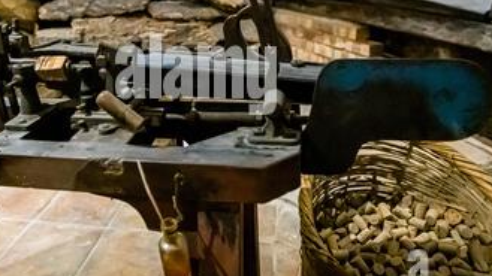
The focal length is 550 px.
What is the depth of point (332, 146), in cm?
114.8
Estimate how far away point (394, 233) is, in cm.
163.9
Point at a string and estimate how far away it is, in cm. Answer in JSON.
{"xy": [148, 191], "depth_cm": 109.1}
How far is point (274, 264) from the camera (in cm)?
171.2
